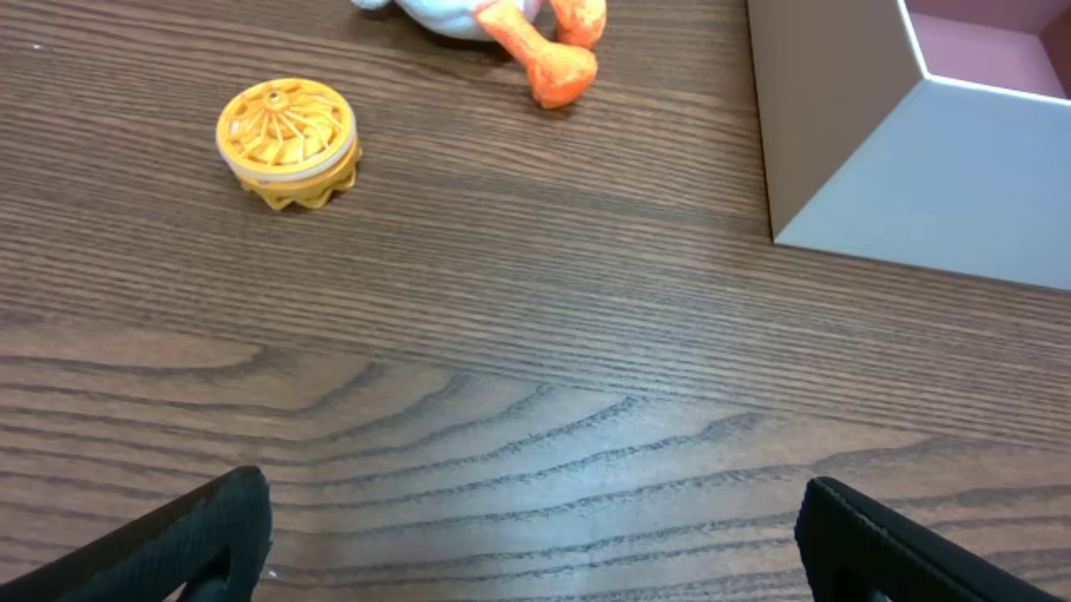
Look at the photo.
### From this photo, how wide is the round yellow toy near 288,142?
Close to 5.0 centimetres.

